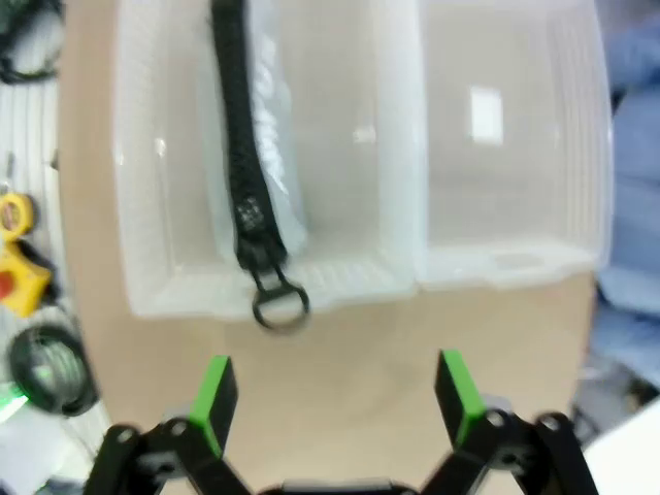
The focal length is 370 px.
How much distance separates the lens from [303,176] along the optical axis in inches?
12.57

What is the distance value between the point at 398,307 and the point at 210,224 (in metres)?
0.19

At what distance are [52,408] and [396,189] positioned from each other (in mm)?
574

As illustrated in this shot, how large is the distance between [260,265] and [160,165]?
13.9 cm

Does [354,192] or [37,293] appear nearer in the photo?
[354,192]

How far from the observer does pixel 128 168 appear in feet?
0.79

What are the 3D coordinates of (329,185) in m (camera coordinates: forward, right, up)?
(0.324, -0.001, 0.061)

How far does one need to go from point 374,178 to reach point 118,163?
0.21m

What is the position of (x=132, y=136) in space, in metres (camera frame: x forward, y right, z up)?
(0.245, -0.148, 0.089)

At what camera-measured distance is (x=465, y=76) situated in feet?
1.04

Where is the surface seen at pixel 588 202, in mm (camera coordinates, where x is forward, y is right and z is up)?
(315, 262, 53)

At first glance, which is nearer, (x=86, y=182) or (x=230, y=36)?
(x=230, y=36)

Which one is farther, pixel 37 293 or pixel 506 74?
pixel 37 293

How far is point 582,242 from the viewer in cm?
32.6

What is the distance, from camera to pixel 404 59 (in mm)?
253

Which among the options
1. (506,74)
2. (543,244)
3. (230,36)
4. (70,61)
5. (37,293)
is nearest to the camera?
(230,36)

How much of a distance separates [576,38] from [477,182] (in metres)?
0.20

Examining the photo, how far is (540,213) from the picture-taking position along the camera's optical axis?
36.0cm

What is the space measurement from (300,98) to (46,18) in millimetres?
436

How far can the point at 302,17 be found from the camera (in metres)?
0.29

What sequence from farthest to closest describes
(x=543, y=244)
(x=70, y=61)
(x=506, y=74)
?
(x=543, y=244) > (x=506, y=74) > (x=70, y=61)

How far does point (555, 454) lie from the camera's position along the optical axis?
0.08m

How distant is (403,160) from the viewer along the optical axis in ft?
0.91
